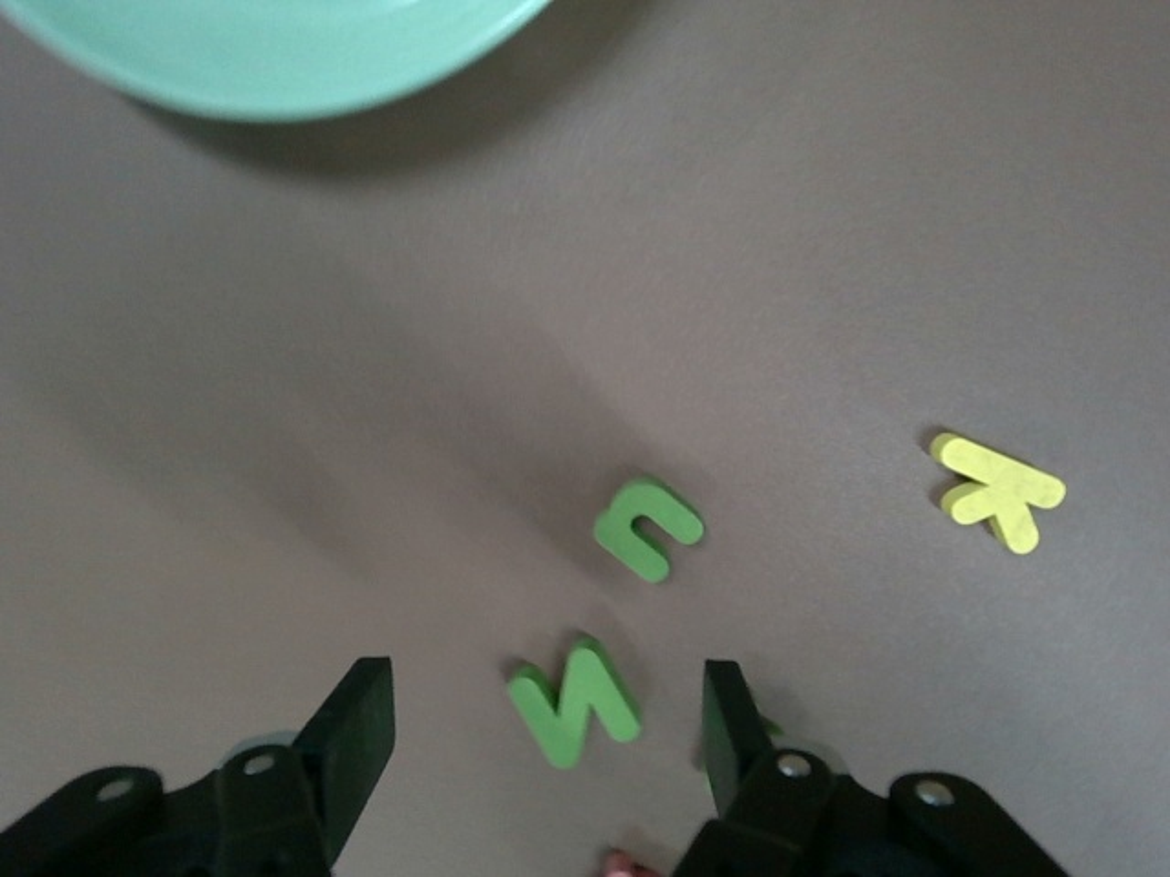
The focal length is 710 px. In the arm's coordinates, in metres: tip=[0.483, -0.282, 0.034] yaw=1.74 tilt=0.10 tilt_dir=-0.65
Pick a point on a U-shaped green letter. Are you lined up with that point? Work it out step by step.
U-shaped green letter: at (633, 499)
Spot straight below the gripper: (567, 632)
Gap right in the picture ≈ 0.019 m
Gap up in the picture ≈ 0.041 m
Picture right, in the arm's axes = (cos(yaw), sin(yaw)) = (cos(1.74), sin(1.74)) = (-0.168, 0.986)
Picture up, in the arm's axes = (-sin(yaw), cos(yaw)) = (-0.986, -0.168)
Move = gap right * picture right + gap up * picture up = 0.019 * (-0.168, 0.986) + 0.041 * (-0.986, -0.168) = (-0.044, 0.012) m
Target = tip + move = (0.483, -0.282) + (-0.044, 0.012) = (0.439, -0.270) m
Length of the move = sqrt((-0.044)^2 + 0.012^2) = 0.046 m
Lined up (within 0.02 m)? 0.046 >= 0.02, so no
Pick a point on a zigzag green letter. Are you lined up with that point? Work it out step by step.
Zigzag green letter: at (573, 697)
Spot straight below the gripper: (567, 632)
Gap right in the picture ≈ 0.001 m
Gap up in the picture ≈ -0.018 m
Picture right, in the arm's axes = (cos(yaw), sin(yaw)) = (cos(1.74), sin(1.74)) = (-0.168, 0.986)
Picture up, in the arm's axes = (-sin(yaw), cos(yaw)) = (-0.986, -0.168)
Move = gap right * picture right + gap up * picture up = 0.001 * (-0.168, 0.986) + (-0.018) * (-0.986, -0.168) = (0.018, 0.004) m
Target = tip + move = (0.483, -0.282) + (0.018, 0.004) = (0.501, -0.278) m
Length of the move = sqrt(0.018^2 + 0.004^2) = 0.018 m
Lined up (within 0.02 m)? 0.018 < 0.02, so yes
